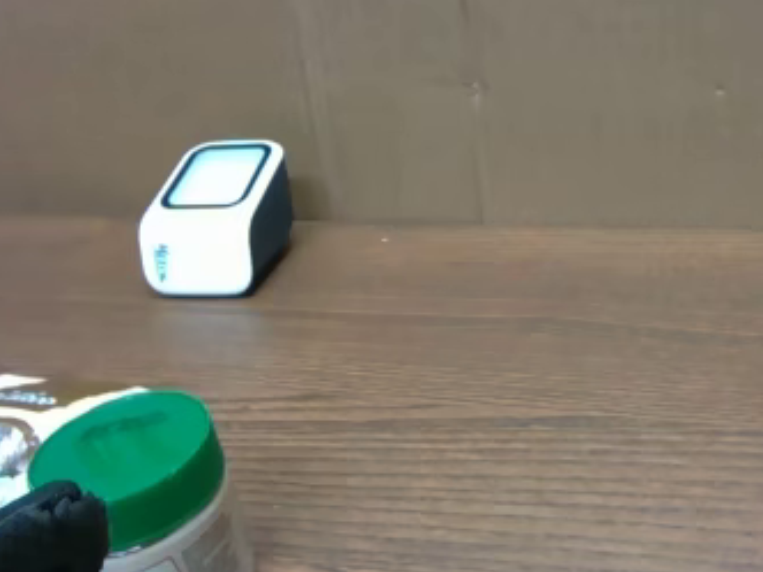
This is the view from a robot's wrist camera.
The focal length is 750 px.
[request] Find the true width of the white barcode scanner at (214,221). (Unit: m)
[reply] 0.111 m
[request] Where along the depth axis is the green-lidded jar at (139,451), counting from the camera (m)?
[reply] 0.275 m
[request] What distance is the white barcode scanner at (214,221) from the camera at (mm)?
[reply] 549 mm
